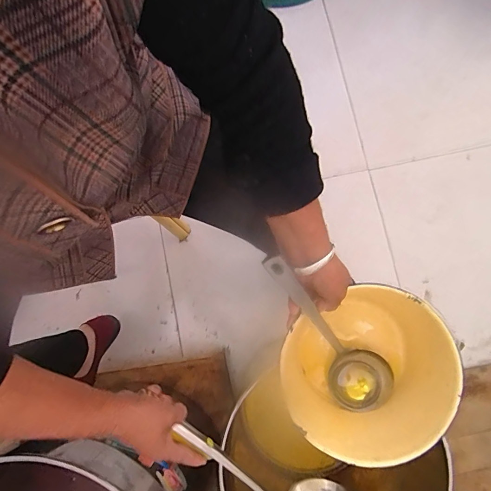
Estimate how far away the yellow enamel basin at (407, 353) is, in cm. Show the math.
Endpoints: (279, 372), (463, 372)
Physical size ~ 25.0 cm
Apparent size = 463 - 279 = 184 px
Focal length ~ 360 px
Distance = focal length * physical size / apparent size = 360 * 25.0 / 184 = 48.9 cm
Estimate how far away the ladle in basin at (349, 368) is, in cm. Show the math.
Endpoints: (262, 262), (391, 392)
Physical size ~ 23.5 cm
Apparent size = sqrt((391 - 262)**2 + (392 - 262)**2) = 183 px
Distance = focal length * physical size / apparent size = 360 * 23.5 / 183 = 46.2 cm
